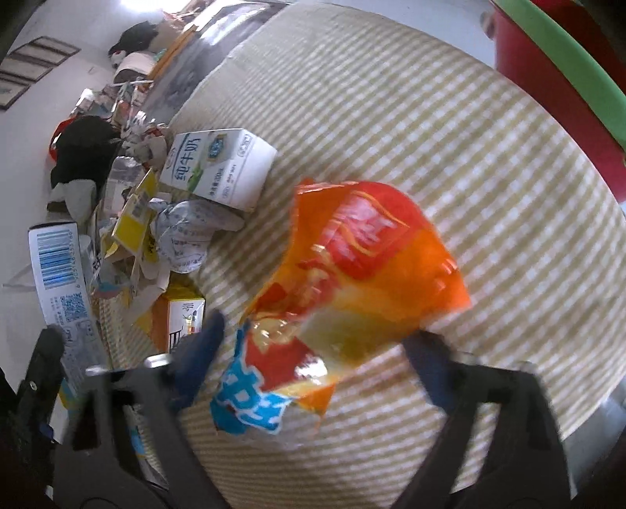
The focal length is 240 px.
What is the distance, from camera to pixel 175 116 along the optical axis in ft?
0.908

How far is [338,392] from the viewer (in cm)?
12.6

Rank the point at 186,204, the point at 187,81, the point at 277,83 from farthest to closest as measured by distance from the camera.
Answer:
the point at 187,81
the point at 277,83
the point at 186,204

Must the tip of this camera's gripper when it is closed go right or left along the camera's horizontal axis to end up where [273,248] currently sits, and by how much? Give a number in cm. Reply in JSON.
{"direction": "left", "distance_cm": 2.6}

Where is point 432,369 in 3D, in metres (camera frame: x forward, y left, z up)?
(0.069, -0.043, -0.044)

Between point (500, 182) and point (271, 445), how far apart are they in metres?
0.239

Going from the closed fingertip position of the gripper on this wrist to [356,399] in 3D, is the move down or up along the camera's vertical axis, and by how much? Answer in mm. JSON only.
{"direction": "down", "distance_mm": 55}

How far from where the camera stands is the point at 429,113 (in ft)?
0.375

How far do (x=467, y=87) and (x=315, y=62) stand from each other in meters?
0.126

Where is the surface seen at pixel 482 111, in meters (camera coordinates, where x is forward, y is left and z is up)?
(0.098, -0.100, 0.078)

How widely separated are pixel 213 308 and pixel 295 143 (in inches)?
5.65

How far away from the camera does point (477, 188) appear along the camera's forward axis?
0.100 meters

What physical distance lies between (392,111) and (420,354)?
0.439 ft

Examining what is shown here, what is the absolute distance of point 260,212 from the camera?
0.167 m

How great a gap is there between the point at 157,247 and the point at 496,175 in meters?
0.224

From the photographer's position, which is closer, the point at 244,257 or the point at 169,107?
the point at 244,257

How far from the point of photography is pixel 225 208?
16.6 centimetres

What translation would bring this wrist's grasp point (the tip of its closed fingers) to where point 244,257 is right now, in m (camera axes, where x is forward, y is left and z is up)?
(0.041, 0.049, 0.028)

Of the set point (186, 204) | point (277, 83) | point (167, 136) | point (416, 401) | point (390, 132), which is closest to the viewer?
point (416, 401)

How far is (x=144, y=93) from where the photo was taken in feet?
3.481

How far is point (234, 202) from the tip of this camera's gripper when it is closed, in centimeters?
8.7

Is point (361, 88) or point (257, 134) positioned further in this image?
point (257, 134)

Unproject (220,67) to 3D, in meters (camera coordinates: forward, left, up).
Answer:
(0.239, 0.119, 0.235)

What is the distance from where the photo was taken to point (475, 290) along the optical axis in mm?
97

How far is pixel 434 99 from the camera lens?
0.370ft

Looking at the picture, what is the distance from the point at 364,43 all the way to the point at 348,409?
265mm
